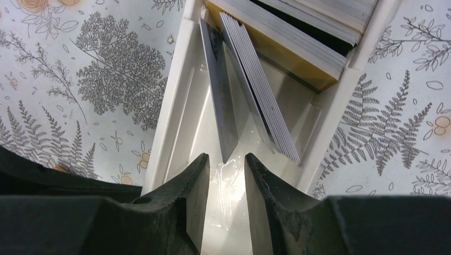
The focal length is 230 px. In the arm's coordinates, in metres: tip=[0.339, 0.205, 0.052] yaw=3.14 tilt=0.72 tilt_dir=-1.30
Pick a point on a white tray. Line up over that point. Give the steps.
White tray: at (231, 239)
Spot straight below the gripper: (238, 143)
Error right in the picture ≈ -0.008 m
Error up in the picture ≈ -0.092 m
Picture right, in the arm's axes = (cos(yaw), sin(yaw)) = (cos(3.14), sin(3.14)) = (-1.000, 0.002)
Picture up, in the arm's axes = (-sin(yaw), cos(yaw)) = (-0.002, -1.000)
Move = error right * picture right + error up * picture up = -0.008 * (-1.000, 0.002) + (-0.092) * (-0.002, -1.000) = (0.008, 0.092) m
Goal = tip + move = (0.339, 0.205) + (0.008, 0.092) = (0.347, 0.297) m
Distance to move = sqrt(0.008^2 + 0.092^2) = 0.092 m
Lined up before the move (within 0.02 m)? 0.092 >= 0.02, so no
